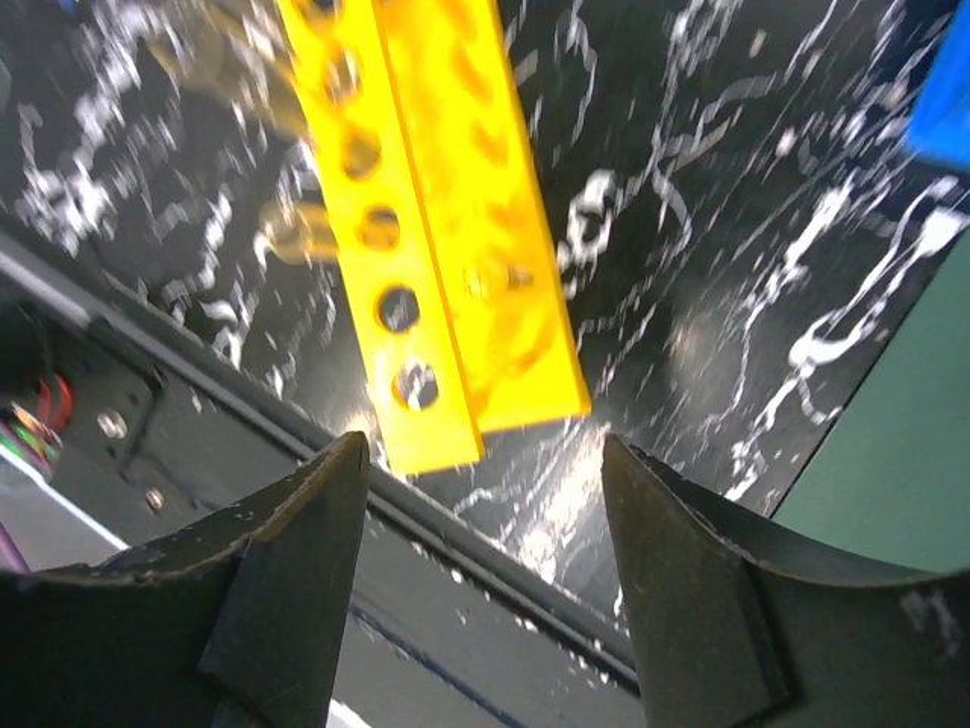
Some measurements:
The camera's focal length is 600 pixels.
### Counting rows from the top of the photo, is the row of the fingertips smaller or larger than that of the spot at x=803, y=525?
Smaller.

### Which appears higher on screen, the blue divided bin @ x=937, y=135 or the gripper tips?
The blue divided bin @ x=937, y=135.

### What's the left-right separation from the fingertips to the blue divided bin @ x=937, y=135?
Right 19.1 cm.

